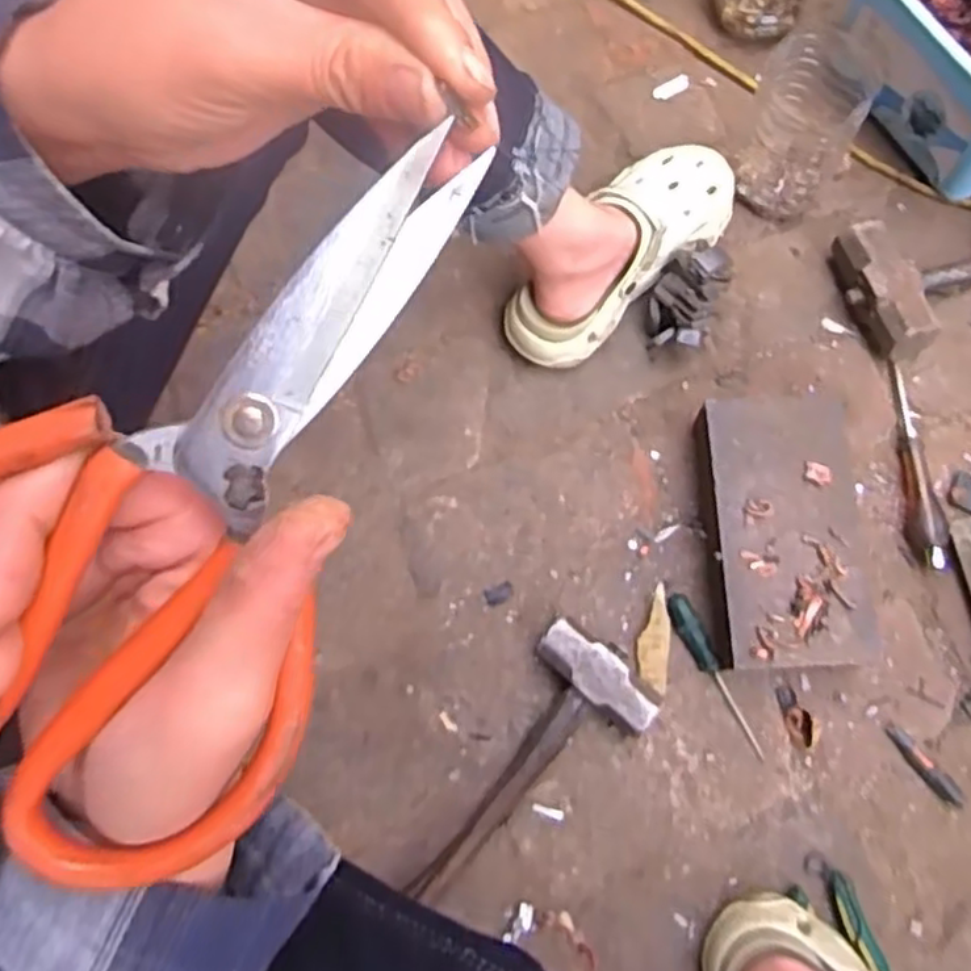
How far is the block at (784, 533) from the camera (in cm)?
73.0
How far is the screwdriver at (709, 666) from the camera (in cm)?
71.2
